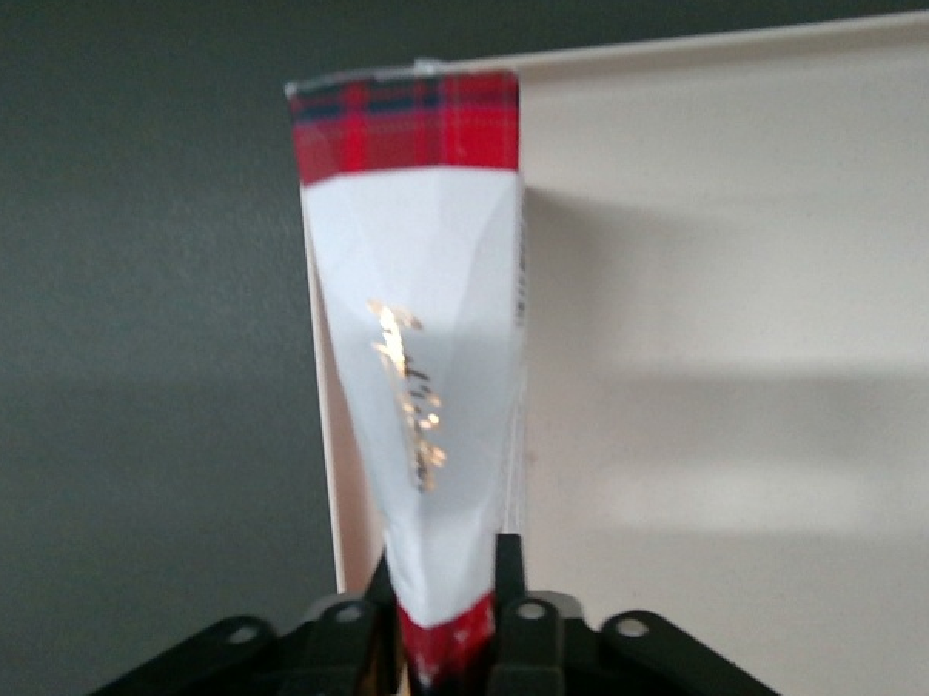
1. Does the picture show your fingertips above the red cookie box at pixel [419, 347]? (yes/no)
No.
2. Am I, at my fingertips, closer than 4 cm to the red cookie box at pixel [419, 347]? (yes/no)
No.
